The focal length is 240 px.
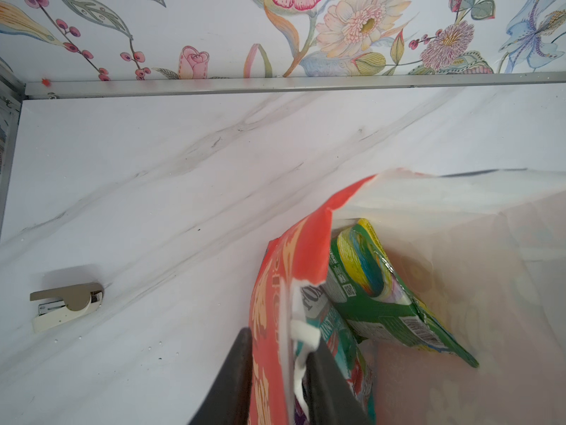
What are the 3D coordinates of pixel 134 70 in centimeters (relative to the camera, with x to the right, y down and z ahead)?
(-23.1, -20.6, 36.1)

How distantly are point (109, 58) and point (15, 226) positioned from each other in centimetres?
24.6

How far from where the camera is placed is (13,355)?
0.261 metres

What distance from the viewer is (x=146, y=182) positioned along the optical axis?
0.326m

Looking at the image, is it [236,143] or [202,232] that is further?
[236,143]

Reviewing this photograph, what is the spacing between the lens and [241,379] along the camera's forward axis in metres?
0.072

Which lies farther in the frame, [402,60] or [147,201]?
[402,60]

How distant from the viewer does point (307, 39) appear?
14.39 inches

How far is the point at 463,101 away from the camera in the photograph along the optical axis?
17.38 inches

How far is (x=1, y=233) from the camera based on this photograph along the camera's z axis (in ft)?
0.942

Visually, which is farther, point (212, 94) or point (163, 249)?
point (212, 94)

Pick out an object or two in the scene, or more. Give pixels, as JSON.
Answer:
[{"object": "teal packet", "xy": [336, 331]}, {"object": "green packet", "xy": [377, 305]}]

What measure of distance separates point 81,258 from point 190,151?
0.612ft

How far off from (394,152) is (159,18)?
38.6cm

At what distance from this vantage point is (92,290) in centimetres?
27.1

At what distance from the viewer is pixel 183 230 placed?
1.040 feet

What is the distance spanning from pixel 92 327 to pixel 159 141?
0.776 feet

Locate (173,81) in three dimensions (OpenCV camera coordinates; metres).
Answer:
(-0.177, -0.197, 0.376)
